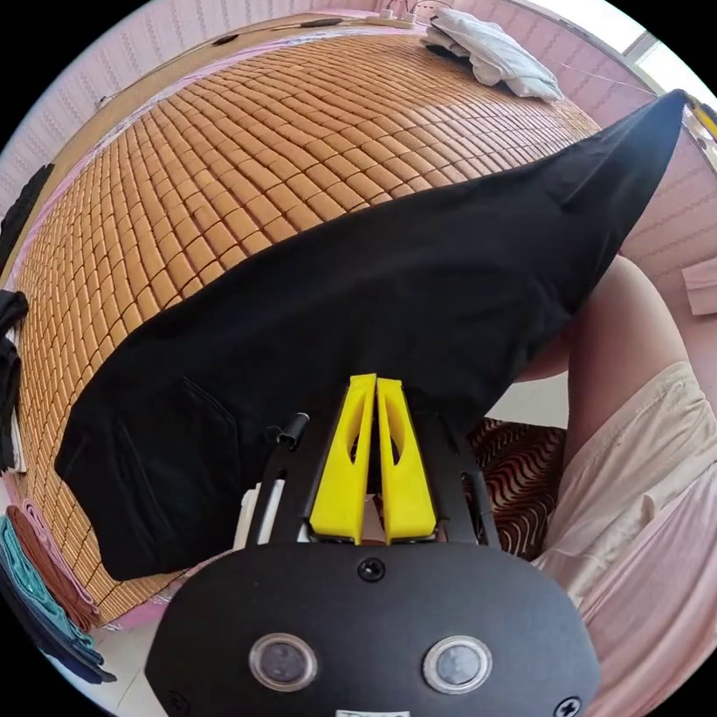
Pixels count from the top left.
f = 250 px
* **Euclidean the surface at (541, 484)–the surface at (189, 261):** 0.519 m.
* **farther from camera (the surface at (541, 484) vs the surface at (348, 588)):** The surface at (541, 484).
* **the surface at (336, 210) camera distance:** 0.237 m.
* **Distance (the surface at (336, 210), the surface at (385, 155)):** 0.113 m.
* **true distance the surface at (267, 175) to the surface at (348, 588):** 0.359 m.
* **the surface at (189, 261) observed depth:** 0.221 m.
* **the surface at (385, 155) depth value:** 0.250 m.
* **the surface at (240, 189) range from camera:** 0.239 m.
